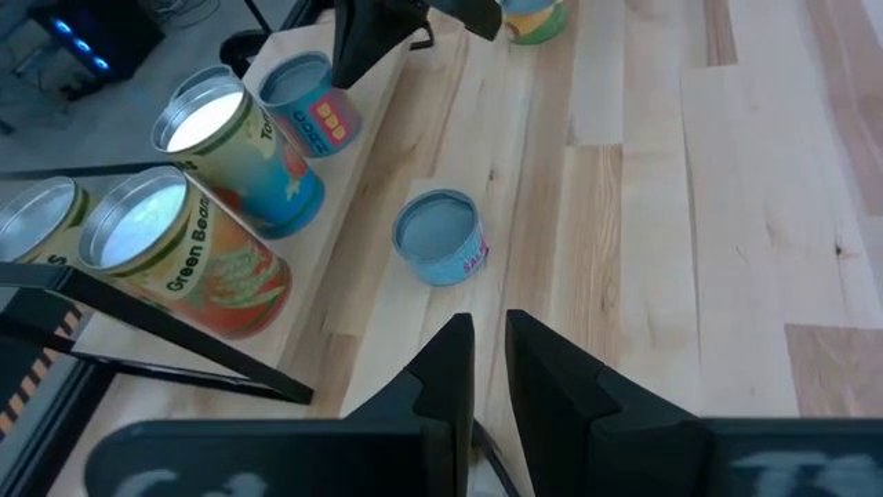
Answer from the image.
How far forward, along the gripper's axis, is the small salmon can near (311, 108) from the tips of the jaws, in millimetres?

267

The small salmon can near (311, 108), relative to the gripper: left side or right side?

left

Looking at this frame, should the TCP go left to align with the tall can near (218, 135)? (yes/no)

yes

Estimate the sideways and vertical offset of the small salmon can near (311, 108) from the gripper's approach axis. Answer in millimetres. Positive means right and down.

(-116, -43)

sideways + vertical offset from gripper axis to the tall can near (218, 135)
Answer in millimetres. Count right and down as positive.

(-149, -30)

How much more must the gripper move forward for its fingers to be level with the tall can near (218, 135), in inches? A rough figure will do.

7

